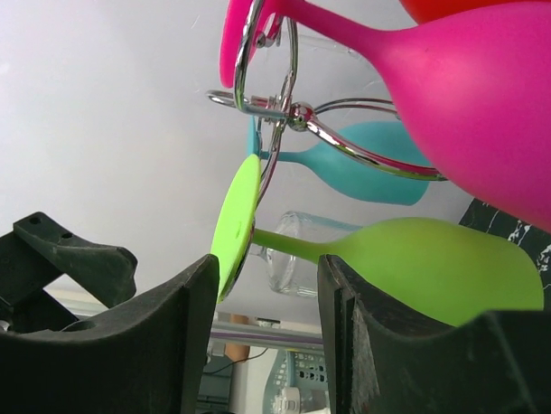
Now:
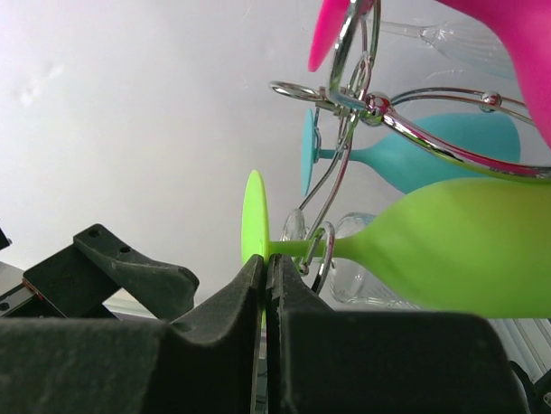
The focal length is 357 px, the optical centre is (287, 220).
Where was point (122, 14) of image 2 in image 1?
[72, 16]
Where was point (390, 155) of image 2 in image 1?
[325, 158]
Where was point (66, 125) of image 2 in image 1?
[14, 124]
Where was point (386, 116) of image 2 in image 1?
[309, 123]
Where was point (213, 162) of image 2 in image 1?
[167, 163]
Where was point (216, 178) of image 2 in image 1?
[170, 179]
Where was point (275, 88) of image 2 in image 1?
[210, 96]
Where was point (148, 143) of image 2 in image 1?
[101, 144]
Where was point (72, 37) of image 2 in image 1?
[19, 36]
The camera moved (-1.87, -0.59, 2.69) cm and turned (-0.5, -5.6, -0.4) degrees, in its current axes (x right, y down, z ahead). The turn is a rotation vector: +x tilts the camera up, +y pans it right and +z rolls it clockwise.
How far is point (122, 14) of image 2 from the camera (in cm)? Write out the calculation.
Match in image 1: (72, 16)
Lens distortion: small
Corrected for the turn = (72, 16) rotated by (0.5, 5.6, 0.4) degrees = (117, 21)
Shift in y = 21 - 14 = 7 px, too small to triangulate
Depth ≈ 40.8 cm
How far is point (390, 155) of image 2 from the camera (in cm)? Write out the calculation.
Match in image 1: (325, 158)
Lens distortion: small
Corrected for the turn = (325, 158) rotated by (0.5, 5.6, 0.4) degrees = (361, 154)
Shift in x = 361 - 390 = -29 px
Pixels from centre = 361 - 287 = 74 px
Depth = (focal length × move right - pixels from centre × move ahead) / shift = (357 × (-1.87) - 74 × 2.69) / (-29) = (-667.59 - 199.06) / (-29) = -866.65 / (-29) = 29.9 cm
